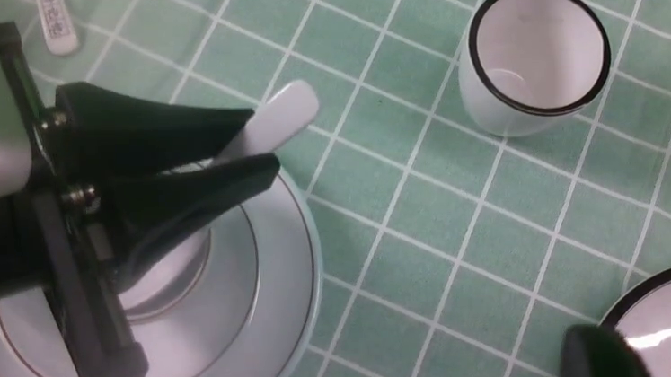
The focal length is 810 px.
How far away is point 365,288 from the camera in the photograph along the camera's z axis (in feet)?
1.518

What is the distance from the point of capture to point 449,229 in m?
0.476

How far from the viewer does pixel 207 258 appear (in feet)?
1.253

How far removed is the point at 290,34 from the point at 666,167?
0.812 feet

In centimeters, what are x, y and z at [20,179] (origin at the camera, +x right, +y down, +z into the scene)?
(-9.0, -0.3, 23.9)

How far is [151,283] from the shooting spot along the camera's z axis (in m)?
0.358

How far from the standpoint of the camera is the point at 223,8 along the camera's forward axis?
50.3 cm

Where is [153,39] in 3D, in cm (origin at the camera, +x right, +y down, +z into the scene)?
(-10.8, -8.9, 49.1)

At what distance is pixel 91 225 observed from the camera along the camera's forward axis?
0.273m

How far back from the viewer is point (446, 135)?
0.492m

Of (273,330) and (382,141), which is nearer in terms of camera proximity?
(273,330)

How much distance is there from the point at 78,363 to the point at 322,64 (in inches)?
10.97

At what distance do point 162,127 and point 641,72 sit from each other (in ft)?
1.119

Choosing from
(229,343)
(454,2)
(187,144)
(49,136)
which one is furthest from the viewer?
(454,2)

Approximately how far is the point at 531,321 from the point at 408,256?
0.080 metres

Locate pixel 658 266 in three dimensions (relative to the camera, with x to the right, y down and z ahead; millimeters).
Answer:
(193, 46, 480)

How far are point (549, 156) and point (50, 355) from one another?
0.300 meters

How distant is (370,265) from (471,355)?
0.076 m

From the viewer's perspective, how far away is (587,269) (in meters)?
0.476

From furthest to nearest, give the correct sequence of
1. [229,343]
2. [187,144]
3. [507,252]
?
[507,252]
[229,343]
[187,144]

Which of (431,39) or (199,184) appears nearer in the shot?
(199,184)

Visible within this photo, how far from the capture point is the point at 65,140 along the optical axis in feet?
0.918

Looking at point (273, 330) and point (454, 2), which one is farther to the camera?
point (454, 2)
